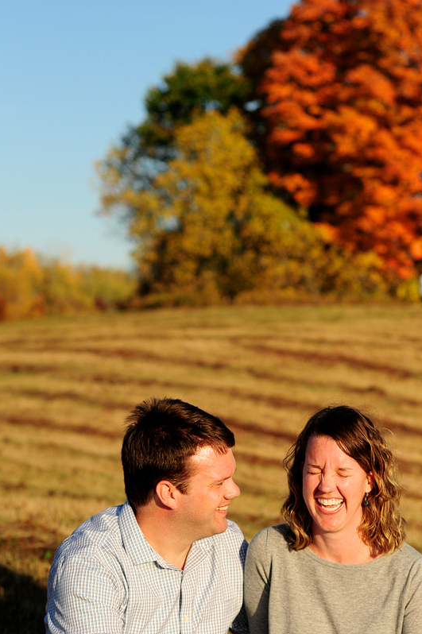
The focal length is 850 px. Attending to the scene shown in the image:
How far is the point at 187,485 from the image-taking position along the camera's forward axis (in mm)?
3531

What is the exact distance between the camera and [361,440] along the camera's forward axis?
12.1 ft

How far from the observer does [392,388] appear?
675 inches

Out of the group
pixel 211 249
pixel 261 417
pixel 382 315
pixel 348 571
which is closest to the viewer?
pixel 348 571

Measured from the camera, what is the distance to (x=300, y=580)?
11.9ft

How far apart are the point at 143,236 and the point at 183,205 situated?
6.87 feet

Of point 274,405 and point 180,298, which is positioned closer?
point 274,405

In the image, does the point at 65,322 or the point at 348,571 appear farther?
the point at 65,322

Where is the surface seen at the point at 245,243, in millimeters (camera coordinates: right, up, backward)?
(1227, 2551, -29904)

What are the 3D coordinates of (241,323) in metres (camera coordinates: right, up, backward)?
(0.83, -0.19, -23.25)

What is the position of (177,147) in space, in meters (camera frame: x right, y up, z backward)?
(-1.24, 6.32, -32.37)

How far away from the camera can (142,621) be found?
136 inches

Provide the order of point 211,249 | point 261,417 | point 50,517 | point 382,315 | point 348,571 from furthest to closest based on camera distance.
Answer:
1. point 211,249
2. point 382,315
3. point 261,417
4. point 50,517
5. point 348,571

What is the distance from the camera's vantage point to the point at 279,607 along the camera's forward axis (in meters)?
3.64

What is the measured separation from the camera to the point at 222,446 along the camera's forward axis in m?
3.63

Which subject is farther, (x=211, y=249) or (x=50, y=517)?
(x=211, y=249)

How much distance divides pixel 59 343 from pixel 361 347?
803cm

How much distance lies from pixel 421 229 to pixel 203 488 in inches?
989

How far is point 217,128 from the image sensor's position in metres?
30.5

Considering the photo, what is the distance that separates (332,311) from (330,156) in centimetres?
608

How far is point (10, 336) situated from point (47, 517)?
16.4 m

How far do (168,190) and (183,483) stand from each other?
2812cm

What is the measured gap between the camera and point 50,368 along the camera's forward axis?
19777 millimetres
